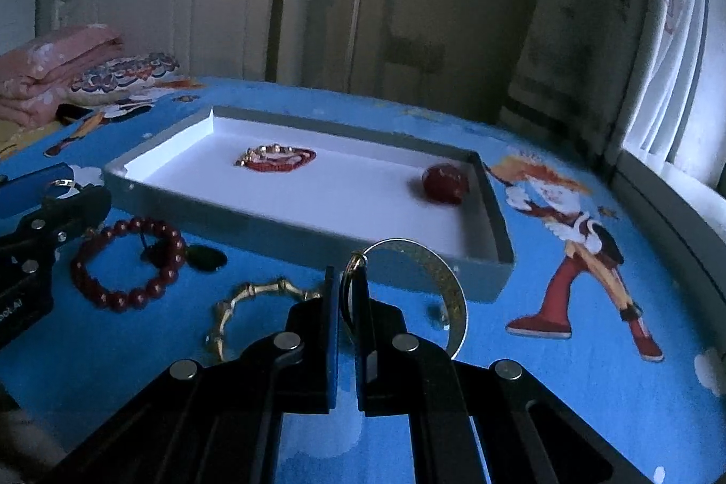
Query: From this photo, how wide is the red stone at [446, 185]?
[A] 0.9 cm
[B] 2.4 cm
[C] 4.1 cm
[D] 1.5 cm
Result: [C]
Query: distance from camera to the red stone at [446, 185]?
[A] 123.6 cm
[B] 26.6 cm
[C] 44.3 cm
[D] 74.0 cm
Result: [B]
